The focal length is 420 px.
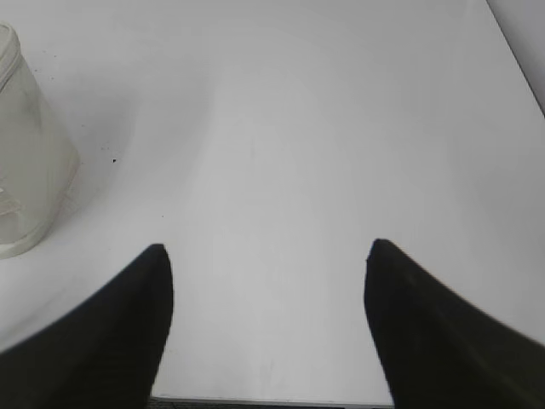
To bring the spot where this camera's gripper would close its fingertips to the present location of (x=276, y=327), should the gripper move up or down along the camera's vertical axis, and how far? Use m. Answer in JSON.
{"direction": "down", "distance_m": 0.084}

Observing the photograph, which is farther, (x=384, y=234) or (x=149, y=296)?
(x=384, y=234)

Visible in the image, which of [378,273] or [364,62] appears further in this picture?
[364,62]

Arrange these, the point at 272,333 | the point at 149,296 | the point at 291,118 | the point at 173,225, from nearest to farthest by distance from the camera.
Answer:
the point at 149,296 → the point at 272,333 → the point at 173,225 → the point at 291,118

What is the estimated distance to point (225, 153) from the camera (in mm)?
436

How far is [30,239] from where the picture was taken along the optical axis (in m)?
0.37

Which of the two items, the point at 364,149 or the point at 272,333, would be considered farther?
the point at 364,149

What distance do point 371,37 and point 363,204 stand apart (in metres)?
0.26

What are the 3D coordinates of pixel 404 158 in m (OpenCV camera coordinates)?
(0.133, -0.032, 0.429)

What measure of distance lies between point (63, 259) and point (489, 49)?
53.5cm

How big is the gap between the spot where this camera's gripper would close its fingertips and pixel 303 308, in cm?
23.0

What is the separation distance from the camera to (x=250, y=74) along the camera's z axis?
50.8cm

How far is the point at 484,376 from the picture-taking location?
61 mm

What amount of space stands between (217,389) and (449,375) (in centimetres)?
27.0

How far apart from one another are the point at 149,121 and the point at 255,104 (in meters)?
0.12

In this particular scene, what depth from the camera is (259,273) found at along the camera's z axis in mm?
357

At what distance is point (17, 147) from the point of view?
0.32m

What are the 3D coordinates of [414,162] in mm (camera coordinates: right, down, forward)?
(142, -27, 425)

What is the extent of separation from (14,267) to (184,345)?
0.555 feet

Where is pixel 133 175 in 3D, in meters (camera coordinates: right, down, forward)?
(-0.142, -0.014, 0.421)

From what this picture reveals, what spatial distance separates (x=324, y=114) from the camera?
467 millimetres

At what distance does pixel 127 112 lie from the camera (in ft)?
1.55

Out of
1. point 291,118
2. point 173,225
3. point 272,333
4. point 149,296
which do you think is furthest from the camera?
point 291,118

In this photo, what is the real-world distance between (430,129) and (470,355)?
1.371ft

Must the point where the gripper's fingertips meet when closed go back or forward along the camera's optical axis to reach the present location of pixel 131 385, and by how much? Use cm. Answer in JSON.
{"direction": "back", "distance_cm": 3.1}

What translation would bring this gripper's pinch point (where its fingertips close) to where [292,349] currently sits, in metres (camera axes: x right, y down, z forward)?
(0.015, 0.097, 0.200)

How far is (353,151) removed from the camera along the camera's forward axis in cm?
43.5
